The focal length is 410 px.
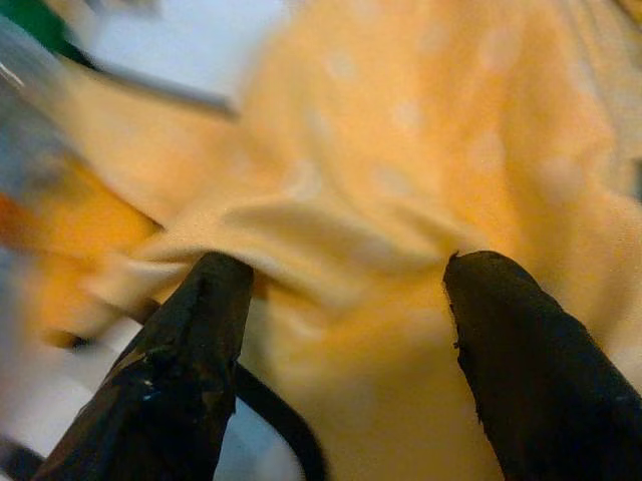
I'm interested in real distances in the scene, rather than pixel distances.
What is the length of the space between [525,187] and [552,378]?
58mm

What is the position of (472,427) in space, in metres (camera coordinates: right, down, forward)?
(0.032, 0.040, 0.085)

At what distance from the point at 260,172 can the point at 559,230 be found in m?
0.075

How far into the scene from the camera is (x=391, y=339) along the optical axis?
9.8 centimetres

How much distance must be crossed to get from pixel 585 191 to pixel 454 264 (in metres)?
0.033

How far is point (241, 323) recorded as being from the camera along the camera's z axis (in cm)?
9.2

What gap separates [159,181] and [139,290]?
0.119ft

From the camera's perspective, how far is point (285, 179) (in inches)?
3.92

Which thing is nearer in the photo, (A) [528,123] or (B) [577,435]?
(B) [577,435]

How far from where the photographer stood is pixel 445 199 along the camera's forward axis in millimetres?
108

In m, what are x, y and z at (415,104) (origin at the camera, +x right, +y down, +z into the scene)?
(0.028, -0.039, 0.118)

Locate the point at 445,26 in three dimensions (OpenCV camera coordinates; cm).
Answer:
(3.8, -6.6, 12.4)

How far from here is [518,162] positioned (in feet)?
0.353

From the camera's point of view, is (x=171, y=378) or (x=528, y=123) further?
(x=528, y=123)

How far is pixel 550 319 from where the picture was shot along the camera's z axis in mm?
68

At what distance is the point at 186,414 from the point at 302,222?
0.162 feet

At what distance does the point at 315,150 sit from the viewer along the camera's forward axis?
0.346 ft

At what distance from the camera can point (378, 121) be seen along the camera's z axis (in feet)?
0.376

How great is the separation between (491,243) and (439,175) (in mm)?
23

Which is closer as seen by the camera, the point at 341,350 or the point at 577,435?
the point at 577,435

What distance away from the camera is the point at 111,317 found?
0.339ft
